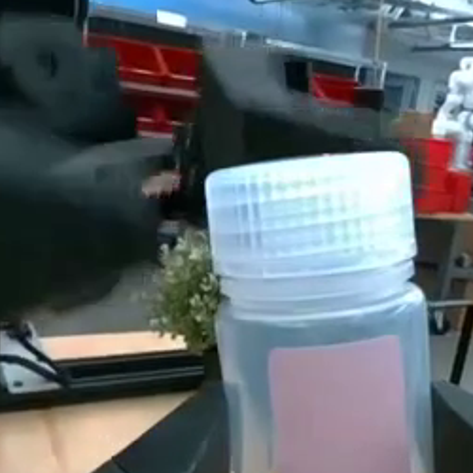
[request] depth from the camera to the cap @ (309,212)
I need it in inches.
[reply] ~3.4 inches.
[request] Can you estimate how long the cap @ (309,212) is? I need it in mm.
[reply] ~30 millimeters.
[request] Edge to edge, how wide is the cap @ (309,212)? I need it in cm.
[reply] ~1.7 centimeters.
